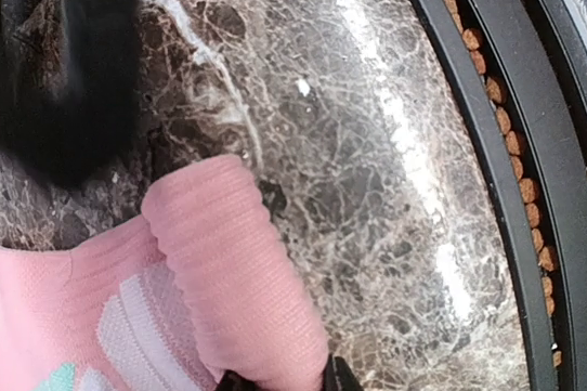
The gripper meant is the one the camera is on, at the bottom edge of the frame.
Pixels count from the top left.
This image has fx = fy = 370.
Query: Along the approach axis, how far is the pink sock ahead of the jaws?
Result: about 1 cm
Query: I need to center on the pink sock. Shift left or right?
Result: left
